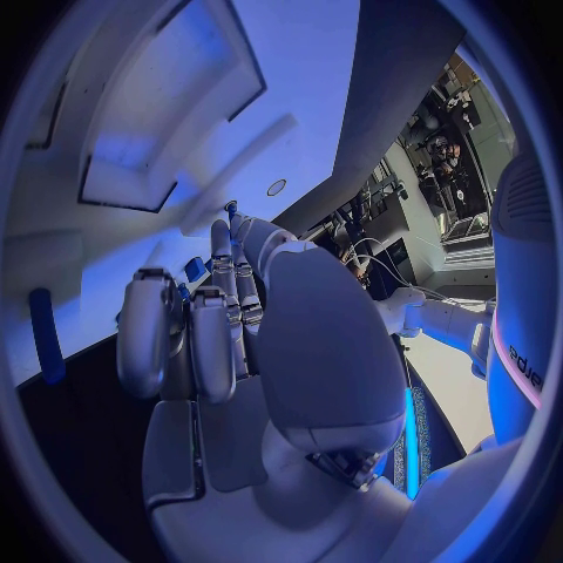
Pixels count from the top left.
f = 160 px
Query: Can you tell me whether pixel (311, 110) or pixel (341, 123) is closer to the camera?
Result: pixel (311, 110)
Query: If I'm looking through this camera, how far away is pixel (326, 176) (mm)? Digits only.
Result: 228
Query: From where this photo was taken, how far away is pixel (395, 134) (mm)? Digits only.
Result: 192
